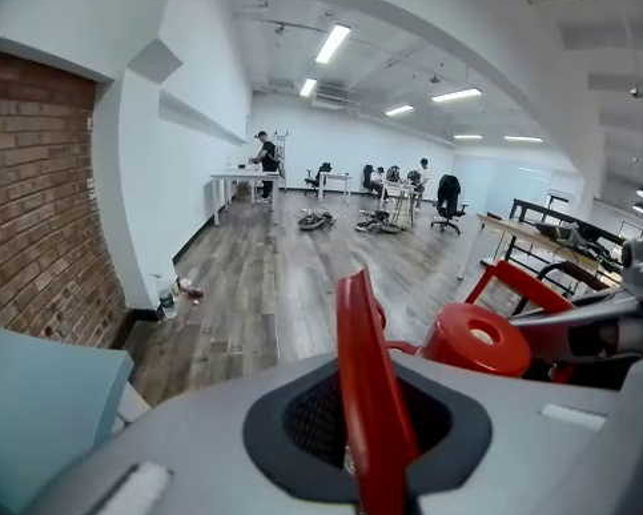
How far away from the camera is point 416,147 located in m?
5.715

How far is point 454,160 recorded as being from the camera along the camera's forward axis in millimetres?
5860

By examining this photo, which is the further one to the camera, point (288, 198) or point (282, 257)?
point (288, 198)

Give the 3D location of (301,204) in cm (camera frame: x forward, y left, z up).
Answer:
(455.2, 47.6, 121.9)

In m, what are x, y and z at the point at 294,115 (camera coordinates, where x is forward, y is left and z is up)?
(5.258, 0.930, 4.213)

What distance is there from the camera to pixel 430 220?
441.5cm

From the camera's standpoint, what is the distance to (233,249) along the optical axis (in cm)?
218.0

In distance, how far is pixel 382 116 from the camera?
17.115 feet

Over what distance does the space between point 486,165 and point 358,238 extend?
20.294ft

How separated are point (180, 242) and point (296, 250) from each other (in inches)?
48.11

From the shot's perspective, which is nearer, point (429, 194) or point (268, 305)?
point (268, 305)

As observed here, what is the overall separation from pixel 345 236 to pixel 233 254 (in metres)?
1.482

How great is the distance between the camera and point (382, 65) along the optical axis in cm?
310.6

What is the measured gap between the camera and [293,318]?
1.316 metres

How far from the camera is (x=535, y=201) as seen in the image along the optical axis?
3787 millimetres

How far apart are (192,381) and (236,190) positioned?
191.20 inches

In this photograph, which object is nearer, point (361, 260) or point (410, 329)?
point (410, 329)

